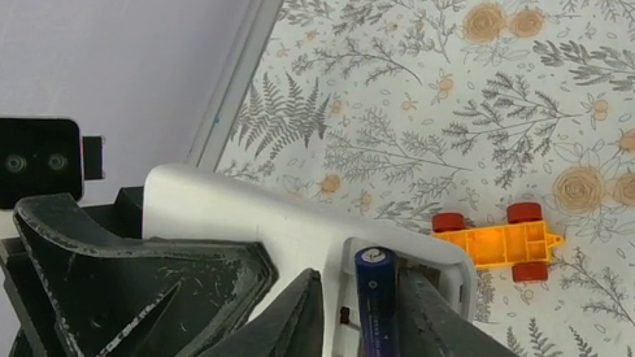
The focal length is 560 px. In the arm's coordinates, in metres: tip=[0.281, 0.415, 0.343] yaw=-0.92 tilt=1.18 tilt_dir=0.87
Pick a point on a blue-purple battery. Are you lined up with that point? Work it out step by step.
Blue-purple battery: at (374, 258)
Spot straight below the gripper: (566, 330)
Gap right in the picture ~ 0.007 m (as if seen from straight overhead; perspective puts the point's pixel left of the landing spot)
Gap up in the picture ~ 0.005 m
Picture right, in the arm's axes = (cos(yaw), sin(yaw)) = (cos(-0.92), sin(-0.92)) = (0.606, -0.796)
Picture up, in the arm's axes = (-sin(yaw), cos(yaw)) = (0.796, 0.606)
Move = gap right * picture right + gap up * picture up = 0.007 * (0.606, -0.796) + 0.005 * (0.796, 0.606) = (0.008, -0.003) m
Goal = tip + move = (0.281, 0.415) + (0.008, -0.003) = (0.289, 0.412) m
Distance to move = sqrt(0.008**2 + (-0.003)**2) = 0.009 m
Lined up (within 0.02 m)? 0.009 < 0.02, so yes
